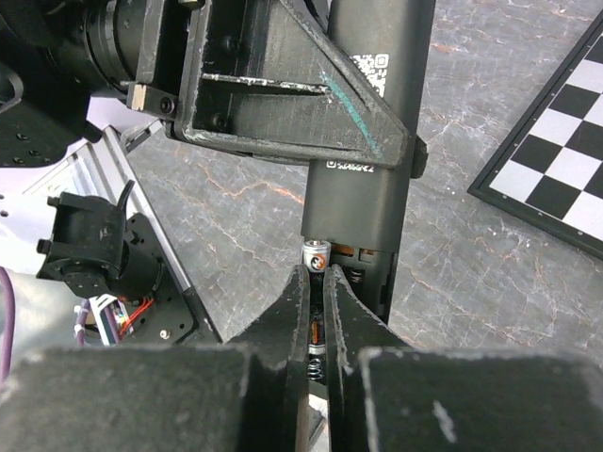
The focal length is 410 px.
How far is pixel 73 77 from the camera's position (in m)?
0.223

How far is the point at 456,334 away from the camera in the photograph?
361 millimetres

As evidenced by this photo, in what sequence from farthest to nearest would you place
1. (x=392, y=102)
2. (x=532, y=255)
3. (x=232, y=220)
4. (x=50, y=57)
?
(x=232, y=220) > (x=532, y=255) > (x=50, y=57) > (x=392, y=102)

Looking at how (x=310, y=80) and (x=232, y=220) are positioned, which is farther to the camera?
(x=232, y=220)

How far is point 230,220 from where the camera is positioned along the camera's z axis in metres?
0.511

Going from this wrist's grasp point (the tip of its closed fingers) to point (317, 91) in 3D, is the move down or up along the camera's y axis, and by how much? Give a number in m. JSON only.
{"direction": "up", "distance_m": 0.064}

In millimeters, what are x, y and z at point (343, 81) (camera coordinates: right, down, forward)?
(14, -49, 137)

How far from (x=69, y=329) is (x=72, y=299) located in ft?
0.131

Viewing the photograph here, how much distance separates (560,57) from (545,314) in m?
0.296

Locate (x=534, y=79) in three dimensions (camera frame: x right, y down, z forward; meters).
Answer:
(0.262, -0.165, 0.441)

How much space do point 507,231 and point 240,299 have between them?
0.943 ft

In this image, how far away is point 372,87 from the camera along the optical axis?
0.137 m

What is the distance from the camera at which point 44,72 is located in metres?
0.222

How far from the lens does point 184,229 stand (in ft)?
1.747

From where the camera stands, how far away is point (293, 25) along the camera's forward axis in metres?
0.149

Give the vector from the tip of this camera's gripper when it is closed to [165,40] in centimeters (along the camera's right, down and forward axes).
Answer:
(-5.7, -8.7, 0.6)

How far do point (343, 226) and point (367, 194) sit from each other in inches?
0.58

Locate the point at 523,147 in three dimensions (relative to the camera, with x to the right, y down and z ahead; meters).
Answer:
(0.220, -0.078, 0.391)

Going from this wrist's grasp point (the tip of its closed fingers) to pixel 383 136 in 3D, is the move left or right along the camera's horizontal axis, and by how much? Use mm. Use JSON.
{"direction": "right", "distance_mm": 20}

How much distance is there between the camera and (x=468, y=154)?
432 mm

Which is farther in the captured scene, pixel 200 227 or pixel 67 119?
pixel 200 227

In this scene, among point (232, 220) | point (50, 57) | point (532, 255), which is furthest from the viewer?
point (232, 220)

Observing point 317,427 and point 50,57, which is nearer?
point 317,427

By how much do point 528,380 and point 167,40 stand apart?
0.164 m

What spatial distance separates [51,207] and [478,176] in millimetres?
407

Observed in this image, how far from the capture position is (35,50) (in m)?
0.218

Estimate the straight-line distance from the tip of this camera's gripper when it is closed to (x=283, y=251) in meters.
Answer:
0.317
